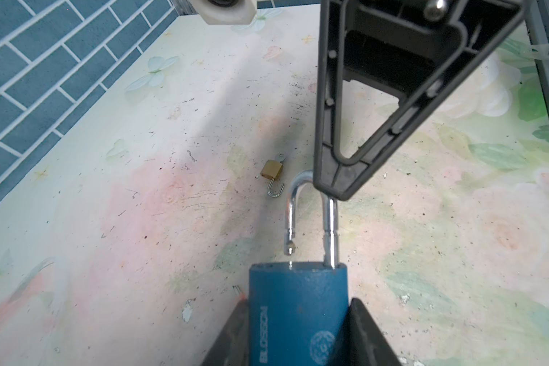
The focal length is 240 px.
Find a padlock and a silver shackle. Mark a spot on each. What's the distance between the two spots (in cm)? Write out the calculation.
Padlock: at (298, 292), depth ≈ 8.6 cm
Silver shackle: at (327, 202), depth ≈ 10.3 cm
Difference in the image plane ≈ 3.0 cm
Depth difference = 10.3 − 8.6 = 1.7 cm
Distance = √(difference in the image plane² + depth difference²) = √(3.0² + 1.7²) = 3.4 cm
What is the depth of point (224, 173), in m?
0.31
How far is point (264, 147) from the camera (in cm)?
32.0
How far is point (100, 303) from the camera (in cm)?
25.5
